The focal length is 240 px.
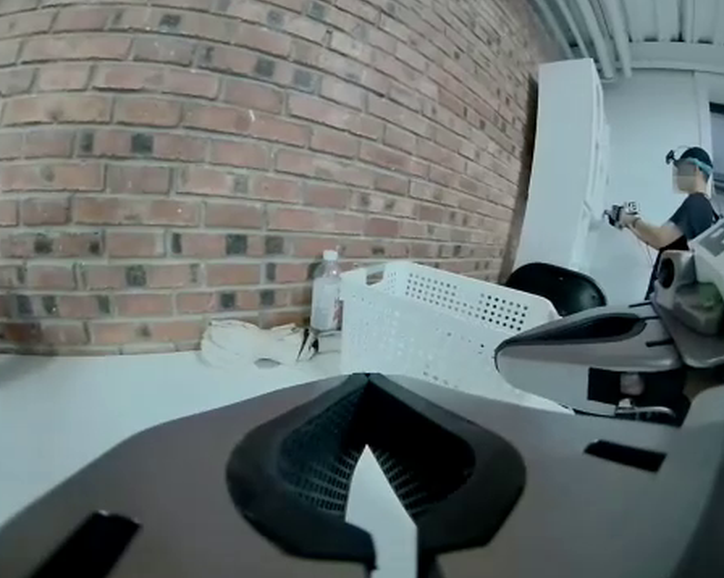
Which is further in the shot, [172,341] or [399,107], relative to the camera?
[399,107]

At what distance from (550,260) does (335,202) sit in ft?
3.028

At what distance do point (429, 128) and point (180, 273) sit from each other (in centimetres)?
70.8

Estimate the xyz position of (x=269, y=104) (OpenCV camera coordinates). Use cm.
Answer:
(-18.0, -34.7, 36.7)

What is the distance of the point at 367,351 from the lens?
0.412 meters

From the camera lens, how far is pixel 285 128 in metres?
0.403

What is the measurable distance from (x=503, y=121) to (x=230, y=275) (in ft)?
3.579

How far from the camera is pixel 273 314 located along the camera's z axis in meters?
0.540

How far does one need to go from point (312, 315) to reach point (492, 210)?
0.811 meters

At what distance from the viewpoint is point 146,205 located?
1.072ft

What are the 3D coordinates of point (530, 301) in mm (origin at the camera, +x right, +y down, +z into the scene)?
(346, 33, 446)

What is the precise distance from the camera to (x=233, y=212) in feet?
1.366

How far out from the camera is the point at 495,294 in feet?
1.594

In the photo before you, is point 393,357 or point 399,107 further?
point 399,107

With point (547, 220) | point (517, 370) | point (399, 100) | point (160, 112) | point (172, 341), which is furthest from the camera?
point (547, 220)

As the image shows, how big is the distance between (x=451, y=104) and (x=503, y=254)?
734mm

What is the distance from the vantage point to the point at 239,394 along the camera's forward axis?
1.271 feet

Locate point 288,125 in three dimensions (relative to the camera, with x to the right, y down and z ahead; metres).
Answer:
(-0.147, -0.320, 0.403)

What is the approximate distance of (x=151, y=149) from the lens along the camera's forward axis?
0.295 m

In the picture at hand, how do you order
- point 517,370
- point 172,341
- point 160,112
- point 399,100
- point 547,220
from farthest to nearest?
point 547,220
point 399,100
point 172,341
point 160,112
point 517,370

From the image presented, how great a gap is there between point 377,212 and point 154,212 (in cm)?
48.3

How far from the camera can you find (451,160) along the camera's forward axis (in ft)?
2.199

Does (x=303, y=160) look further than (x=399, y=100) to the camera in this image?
No
